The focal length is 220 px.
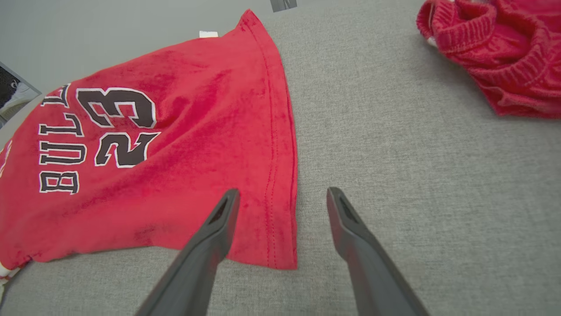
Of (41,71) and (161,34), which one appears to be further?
(41,71)

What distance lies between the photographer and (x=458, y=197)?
121 millimetres

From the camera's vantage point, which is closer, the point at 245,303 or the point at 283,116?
the point at 245,303

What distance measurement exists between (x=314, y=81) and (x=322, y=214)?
123 millimetres

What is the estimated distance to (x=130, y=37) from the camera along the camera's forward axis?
62.6 centimetres

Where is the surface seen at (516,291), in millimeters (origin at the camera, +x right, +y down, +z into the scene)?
(112, 54, 94)

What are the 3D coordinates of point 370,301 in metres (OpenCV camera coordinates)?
(0.026, 0.036, 0.061)

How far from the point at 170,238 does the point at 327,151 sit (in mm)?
126

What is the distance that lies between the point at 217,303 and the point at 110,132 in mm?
206

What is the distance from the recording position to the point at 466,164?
0.127m

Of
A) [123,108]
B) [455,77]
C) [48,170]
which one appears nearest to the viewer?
[455,77]

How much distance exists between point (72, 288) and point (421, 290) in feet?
0.801

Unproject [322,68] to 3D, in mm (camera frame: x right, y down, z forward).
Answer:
(40, -100, 199)

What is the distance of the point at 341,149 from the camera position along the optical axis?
5.93 inches

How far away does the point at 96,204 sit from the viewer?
0.594 feet

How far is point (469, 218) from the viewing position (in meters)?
0.115

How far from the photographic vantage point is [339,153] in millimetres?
150

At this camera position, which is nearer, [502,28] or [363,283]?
[363,283]

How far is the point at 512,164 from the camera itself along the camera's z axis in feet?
0.395

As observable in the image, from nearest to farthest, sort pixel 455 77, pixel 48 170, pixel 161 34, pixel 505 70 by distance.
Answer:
pixel 505 70 → pixel 455 77 → pixel 48 170 → pixel 161 34

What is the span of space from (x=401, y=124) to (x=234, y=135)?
4.97 inches

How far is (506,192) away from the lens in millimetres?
115

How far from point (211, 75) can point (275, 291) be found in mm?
202
